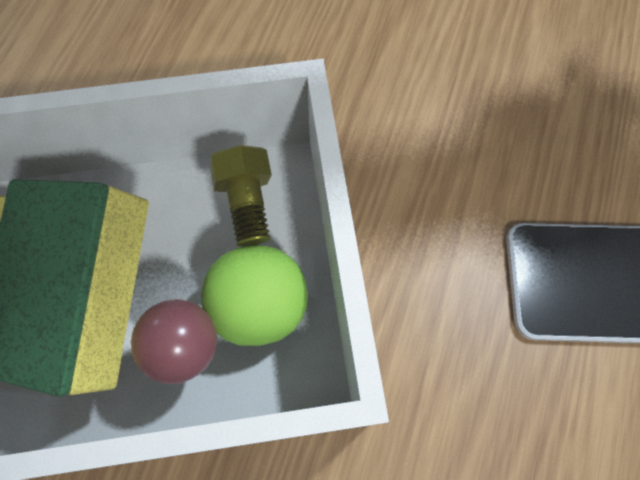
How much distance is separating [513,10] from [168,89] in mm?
280

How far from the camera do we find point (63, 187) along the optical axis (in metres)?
0.250

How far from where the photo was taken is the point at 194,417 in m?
0.296

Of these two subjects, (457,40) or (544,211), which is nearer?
(544,211)

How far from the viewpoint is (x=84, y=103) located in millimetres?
284

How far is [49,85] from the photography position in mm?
377

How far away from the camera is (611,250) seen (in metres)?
0.324

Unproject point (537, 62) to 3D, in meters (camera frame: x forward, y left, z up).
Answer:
(0.383, -0.164, 0.134)

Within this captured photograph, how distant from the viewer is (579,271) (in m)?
0.320

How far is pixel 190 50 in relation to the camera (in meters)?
0.388

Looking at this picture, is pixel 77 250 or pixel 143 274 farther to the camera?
pixel 143 274

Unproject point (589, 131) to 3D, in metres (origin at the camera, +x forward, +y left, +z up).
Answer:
(0.363, -0.193, 0.078)

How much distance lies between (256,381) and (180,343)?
0.246 feet

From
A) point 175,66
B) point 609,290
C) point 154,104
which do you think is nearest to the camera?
point 154,104

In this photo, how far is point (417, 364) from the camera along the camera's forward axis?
309 millimetres

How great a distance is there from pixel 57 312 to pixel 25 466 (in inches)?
2.64

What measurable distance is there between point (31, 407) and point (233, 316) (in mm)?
143
